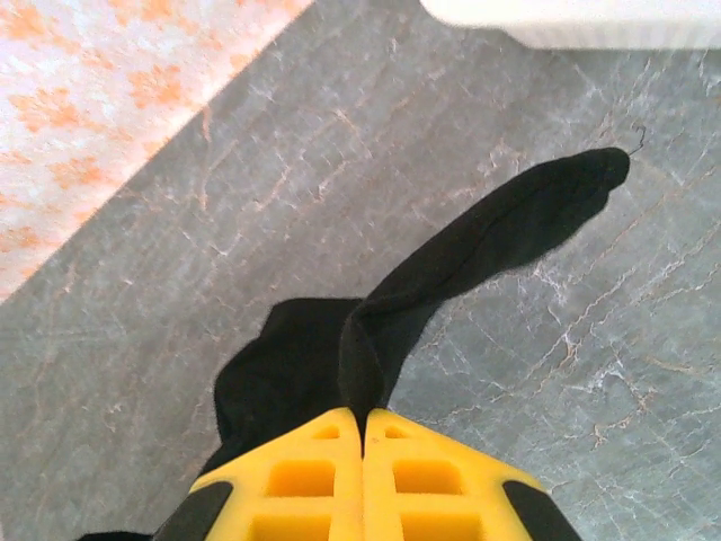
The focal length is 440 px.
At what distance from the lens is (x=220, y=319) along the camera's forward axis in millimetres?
413

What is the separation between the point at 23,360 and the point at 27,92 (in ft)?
1.226

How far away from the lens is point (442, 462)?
7.0cm

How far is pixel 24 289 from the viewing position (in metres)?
0.576

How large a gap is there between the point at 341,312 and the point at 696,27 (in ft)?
0.918

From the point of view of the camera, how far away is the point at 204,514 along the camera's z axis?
56 mm

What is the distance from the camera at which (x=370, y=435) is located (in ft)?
0.255

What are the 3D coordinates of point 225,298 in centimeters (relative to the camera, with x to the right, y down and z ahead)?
(-13.0, 2.9, 41.1)

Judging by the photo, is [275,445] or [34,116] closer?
[275,445]

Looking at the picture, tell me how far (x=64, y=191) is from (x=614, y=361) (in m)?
0.549

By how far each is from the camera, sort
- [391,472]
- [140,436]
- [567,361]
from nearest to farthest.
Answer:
[391,472] → [567,361] → [140,436]

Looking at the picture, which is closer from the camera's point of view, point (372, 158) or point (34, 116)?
point (372, 158)

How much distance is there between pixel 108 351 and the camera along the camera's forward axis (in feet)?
1.601

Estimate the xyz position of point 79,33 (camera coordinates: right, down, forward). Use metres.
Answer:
(-0.223, -0.182, 0.340)

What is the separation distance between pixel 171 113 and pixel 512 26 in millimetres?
357

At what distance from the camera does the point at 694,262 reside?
0.248 meters

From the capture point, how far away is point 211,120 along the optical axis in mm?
431

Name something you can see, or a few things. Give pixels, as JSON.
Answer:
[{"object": "t-shirt", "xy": [473, 254]}]
